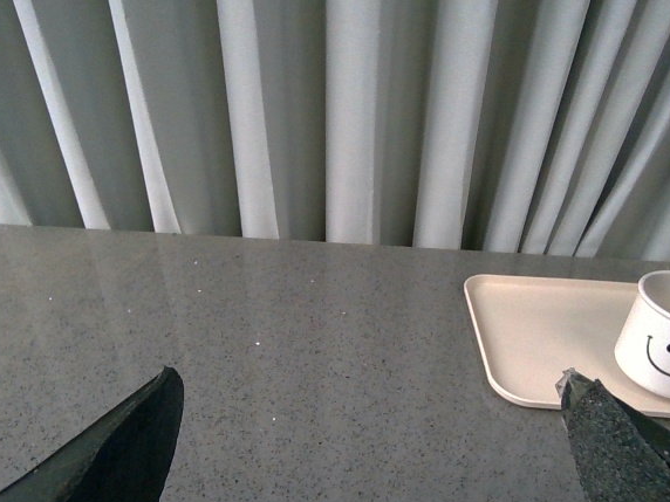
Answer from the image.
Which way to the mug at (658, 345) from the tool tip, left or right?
Right.
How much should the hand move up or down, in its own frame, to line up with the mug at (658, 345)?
Down by 0.174 m.
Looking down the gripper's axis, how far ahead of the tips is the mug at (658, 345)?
0.243 m.
